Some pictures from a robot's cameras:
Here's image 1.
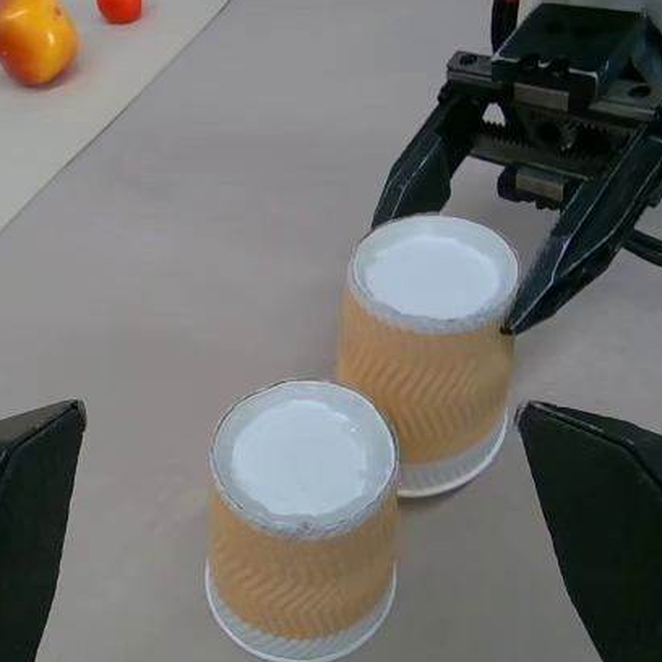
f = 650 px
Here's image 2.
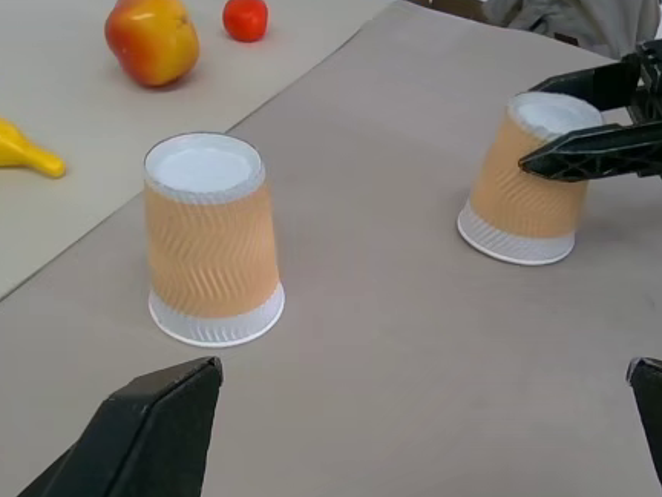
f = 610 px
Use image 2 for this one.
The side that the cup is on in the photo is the left.
